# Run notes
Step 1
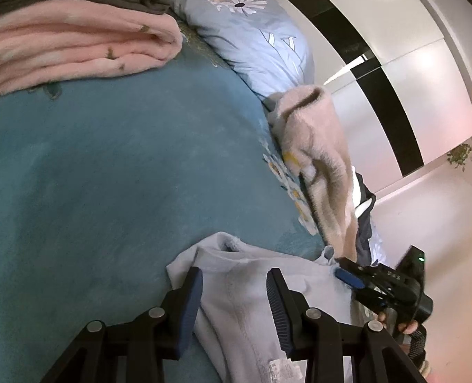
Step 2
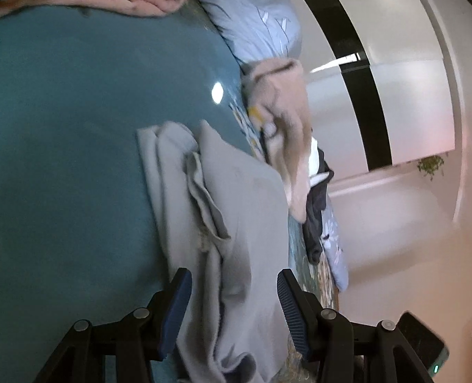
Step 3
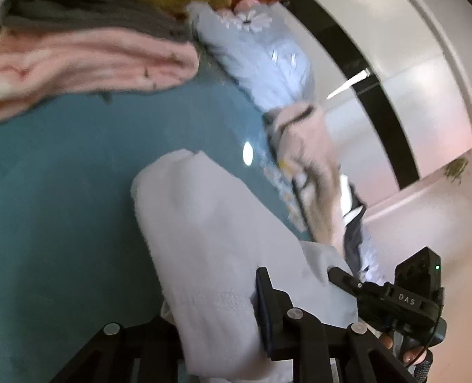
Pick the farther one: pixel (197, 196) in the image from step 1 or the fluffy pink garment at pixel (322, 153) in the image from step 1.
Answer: The fluffy pink garment at pixel (322, 153) in the image from step 1 is further.
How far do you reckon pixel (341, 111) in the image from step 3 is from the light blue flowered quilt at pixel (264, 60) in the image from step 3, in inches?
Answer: About 44.0 inches, straight-line.
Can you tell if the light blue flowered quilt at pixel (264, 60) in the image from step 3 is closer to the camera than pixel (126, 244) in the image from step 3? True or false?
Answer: false
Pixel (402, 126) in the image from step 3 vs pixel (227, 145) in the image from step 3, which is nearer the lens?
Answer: Pretty sure it's pixel (227, 145) in the image from step 3.
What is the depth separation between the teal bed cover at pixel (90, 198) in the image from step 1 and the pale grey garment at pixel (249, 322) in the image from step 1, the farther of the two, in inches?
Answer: 1.2 inches farther.
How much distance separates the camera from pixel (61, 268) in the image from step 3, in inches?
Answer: Its depth is about 3.4 inches.
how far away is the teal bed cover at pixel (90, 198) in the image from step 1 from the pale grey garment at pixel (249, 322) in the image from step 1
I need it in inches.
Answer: Approximately 5.0 inches.
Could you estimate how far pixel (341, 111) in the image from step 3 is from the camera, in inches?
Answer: Depth: 61.9 inches.
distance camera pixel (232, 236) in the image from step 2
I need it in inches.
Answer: 5.8 inches.
